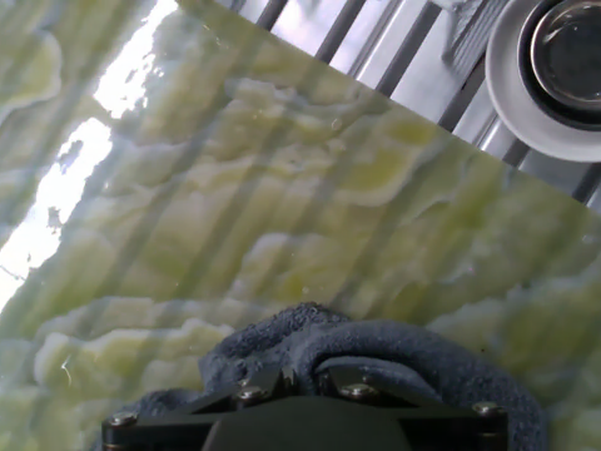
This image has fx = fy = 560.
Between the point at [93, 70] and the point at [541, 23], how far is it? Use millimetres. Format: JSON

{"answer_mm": 253}

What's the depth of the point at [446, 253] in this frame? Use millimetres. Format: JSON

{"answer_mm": 305}

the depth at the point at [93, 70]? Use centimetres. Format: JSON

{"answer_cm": 34.1}

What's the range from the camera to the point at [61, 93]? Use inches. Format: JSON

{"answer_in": 13.5}

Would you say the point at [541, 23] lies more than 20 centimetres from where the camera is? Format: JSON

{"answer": true}

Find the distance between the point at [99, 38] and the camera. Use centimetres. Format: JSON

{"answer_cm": 34.1}

